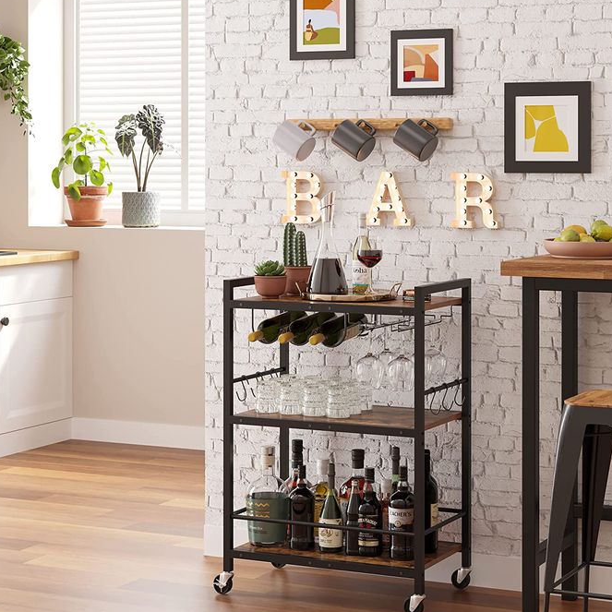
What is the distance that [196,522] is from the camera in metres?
4.87

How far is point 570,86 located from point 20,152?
3451mm

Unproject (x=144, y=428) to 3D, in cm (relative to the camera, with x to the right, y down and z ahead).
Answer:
(-82, 63, 631)

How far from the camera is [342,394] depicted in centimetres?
391

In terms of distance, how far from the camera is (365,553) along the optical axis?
3.89 metres

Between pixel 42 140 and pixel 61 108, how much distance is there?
26cm

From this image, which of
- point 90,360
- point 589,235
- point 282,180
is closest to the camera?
point 589,235

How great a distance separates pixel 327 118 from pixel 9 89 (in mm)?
2621

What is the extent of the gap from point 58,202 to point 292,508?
319cm

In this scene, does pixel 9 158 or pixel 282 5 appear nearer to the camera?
pixel 282 5

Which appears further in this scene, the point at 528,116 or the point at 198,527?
the point at 198,527

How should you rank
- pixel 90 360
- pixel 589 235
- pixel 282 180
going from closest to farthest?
1. pixel 589 235
2. pixel 282 180
3. pixel 90 360

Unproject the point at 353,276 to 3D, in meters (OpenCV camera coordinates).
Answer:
(0.15, -0.10, 4.00)

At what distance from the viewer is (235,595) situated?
4.00m

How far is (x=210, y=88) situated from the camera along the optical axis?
4442mm

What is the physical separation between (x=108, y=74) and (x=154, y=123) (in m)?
0.51

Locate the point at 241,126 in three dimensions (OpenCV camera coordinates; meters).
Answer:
(-0.23, -0.64, 4.41)

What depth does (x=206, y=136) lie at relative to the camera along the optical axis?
4.44 metres

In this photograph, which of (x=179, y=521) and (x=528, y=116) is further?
(x=179, y=521)

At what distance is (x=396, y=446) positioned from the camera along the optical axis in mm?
4107

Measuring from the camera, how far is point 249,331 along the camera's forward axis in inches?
175

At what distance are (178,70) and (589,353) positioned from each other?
3.23 meters

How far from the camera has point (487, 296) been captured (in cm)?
409
